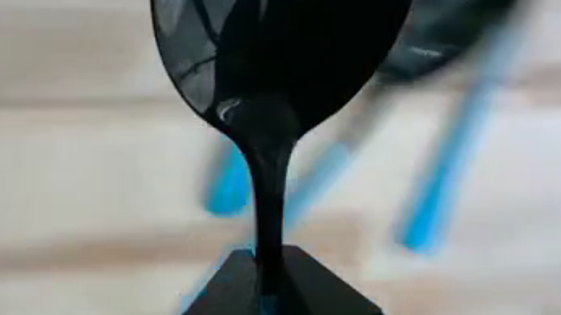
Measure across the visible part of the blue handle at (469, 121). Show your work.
True span ≈ 11.1 cm
Edges: (417, 250), (509, 24)
Apparent span = √((509 - 417)² + (250 - 24)²) = 244 px
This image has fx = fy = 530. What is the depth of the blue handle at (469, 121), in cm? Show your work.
Distance from the camera = focal length × true span / apparent span = 530 × 11.1 / 244 = 24.1 cm
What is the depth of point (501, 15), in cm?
18.7
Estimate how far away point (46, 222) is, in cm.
20.4
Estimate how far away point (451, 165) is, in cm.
24.2
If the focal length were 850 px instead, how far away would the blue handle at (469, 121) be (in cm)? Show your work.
Distance from the camera = focal length × true span / apparent span = 850 × 11.1 / 244 = 38.7 cm
